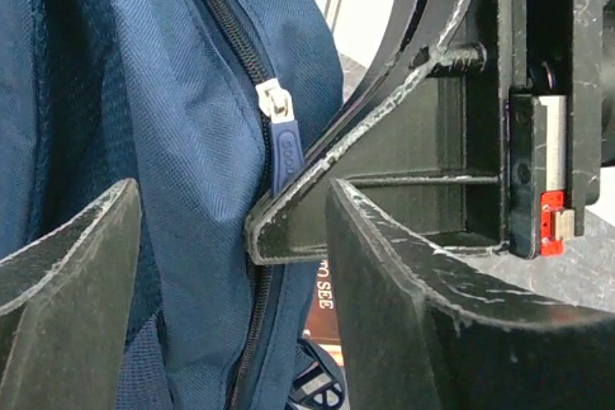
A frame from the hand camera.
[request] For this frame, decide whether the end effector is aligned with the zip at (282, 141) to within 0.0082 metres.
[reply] No
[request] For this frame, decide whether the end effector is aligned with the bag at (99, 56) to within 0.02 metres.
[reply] No
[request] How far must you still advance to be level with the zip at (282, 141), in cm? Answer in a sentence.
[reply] Counting only the direction the gripper points, the zip at (282, 141) is ahead of the jaw tips by 2.8 centimetres.
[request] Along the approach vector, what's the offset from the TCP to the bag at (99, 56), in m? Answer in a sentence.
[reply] Looking down the gripper's axis, the fingertips are behind the bag at (99, 56) by 0.037 metres.
